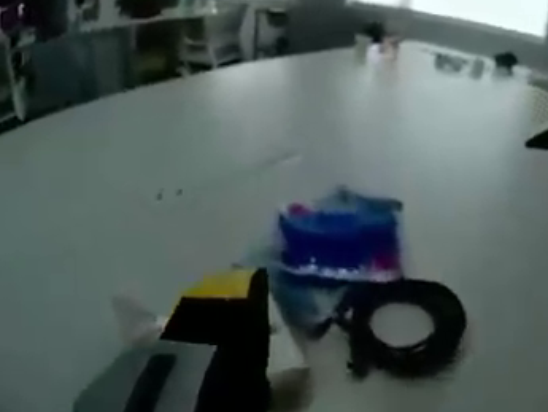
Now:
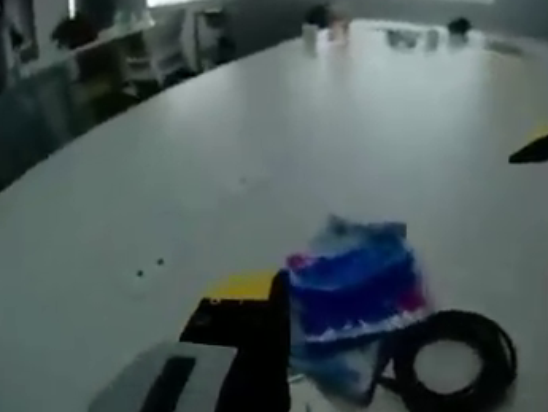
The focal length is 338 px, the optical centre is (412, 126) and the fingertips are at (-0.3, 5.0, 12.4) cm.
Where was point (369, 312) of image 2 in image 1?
[346, 261]
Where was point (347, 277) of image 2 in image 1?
[334, 228]
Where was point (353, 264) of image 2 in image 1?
[344, 221]
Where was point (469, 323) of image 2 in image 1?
[434, 294]
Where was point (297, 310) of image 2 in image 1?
[284, 243]
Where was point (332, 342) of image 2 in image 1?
[306, 276]
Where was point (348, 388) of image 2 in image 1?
[304, 318]
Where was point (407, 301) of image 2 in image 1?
[382, 261]
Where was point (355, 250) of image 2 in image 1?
[350, 213]
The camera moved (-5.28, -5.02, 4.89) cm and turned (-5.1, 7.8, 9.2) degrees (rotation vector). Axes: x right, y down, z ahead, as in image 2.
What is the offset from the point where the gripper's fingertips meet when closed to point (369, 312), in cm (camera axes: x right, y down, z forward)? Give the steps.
Match in image 1: (346, 261)
Lens distortion: too large to triangulate
Depth ≈ 28.6 cm
Right of the camera ≈ -4.2 cm
Down from the camera ≈ 17.7 cm
From the fingertips = (right, down, depth) - fingertips = (-4.2, 17.7, 28.6) - (-0.3, 5.0, 12.4) = (-3.9, 12.7, 16.2) cm
If I closed now, would that point be between the fingertips? no
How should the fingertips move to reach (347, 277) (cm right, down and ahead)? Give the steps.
Match in image 1: (334, 228)
Lens distortion: too large to triangulate
Depth ≈ 29.6 cm
Right of the camera ≈ -6.3 cm
Down from the camera ≈ 14.4 cm
From the fingertips = (right, down, depth) - fingertips = (-6.3, 14.4, 29.6) - (-0.3, 5.0, 12.4) = (-6.0, 9.4, 17.2) cm
If I closed now, would that point be between the fingertips? no
